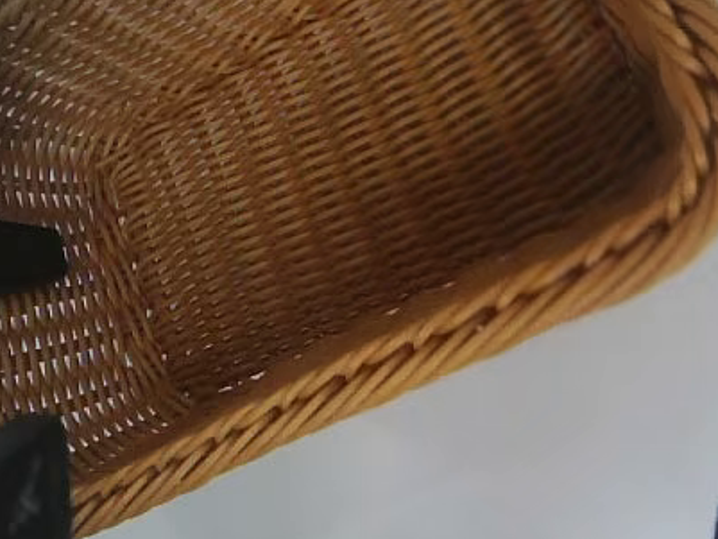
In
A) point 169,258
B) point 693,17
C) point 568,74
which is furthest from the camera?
point 169,258

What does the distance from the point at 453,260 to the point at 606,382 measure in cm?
6.6

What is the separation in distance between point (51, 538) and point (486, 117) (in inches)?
8.80

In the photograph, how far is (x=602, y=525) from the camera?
283 millimetres

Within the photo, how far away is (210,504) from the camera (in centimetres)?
39.3

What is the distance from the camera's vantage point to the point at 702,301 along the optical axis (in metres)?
0.265

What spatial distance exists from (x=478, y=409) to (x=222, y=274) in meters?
0.125

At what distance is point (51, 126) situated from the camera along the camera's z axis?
0.367 metres

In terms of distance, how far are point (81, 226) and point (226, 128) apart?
7.1 cm

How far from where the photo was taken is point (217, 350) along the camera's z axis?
0.371 meters

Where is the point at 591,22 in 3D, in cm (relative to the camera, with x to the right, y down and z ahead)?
(7.4, -7.8, 28.4)

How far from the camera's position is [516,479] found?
0.302 meters

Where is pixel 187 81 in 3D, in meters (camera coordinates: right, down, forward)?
(-0.070, -0.077, 0.371)

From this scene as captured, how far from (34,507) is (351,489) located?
0.245m

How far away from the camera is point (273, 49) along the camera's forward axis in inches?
14.26

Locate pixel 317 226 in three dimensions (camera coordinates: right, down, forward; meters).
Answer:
(-0.016, -0.016, 0.349)

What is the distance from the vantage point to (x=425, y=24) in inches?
12.63

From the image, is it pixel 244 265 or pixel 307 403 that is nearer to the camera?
pixel 307 403

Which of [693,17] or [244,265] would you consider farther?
[244,265]

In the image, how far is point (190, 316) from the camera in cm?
37.5

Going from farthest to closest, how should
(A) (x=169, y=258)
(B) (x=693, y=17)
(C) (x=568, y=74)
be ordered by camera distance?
1. (A) (x=169, y=258)
2. (C) (x=568, y=74)
3. (B) (x=693, y=17)

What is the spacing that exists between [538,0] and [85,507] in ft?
0.693

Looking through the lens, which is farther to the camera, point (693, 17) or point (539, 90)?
point (539, 90)
